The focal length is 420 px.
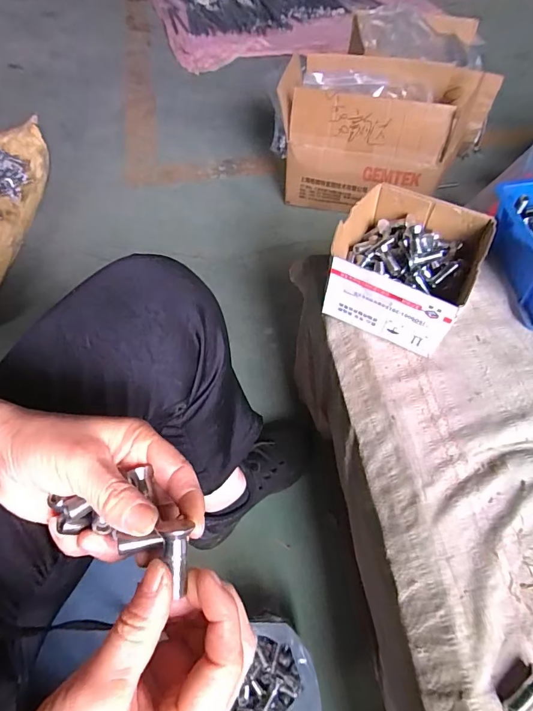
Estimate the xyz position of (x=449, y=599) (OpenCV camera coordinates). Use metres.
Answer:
(0.137, 0.182, 0.313)

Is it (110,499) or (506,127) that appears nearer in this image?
(110,499)

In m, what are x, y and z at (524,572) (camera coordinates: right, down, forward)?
(0.201, 0.169, 0.327)

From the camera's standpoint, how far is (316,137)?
95.7 cm

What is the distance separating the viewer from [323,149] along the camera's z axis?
3.187 feet

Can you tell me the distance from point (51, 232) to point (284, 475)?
879mm

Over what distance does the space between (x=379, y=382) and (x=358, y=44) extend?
3.732 feet

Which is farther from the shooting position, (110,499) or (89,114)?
(89,114)

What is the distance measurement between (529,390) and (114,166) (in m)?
1.259

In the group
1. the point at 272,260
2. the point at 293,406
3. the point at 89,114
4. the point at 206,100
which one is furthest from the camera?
the point at 206,100

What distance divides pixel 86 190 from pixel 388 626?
4.087 feet

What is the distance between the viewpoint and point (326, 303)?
464mm

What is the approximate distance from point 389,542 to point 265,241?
83.2 cm

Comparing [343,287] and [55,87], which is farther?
[55,87]

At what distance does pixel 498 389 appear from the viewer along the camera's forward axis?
42.3 centimetres

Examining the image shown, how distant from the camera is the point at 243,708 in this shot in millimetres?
465

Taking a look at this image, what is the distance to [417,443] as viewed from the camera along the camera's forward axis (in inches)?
15.33

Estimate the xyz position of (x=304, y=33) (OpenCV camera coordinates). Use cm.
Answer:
(16.9, -145.4, 189.0)

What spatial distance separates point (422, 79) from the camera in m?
1.008

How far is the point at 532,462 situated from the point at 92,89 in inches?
68.95

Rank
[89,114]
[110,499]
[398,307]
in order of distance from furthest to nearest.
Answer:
[89,114]
[398,307]
[110,499]

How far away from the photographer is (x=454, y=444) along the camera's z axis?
0.388 metres

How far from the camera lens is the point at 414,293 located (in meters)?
0.390
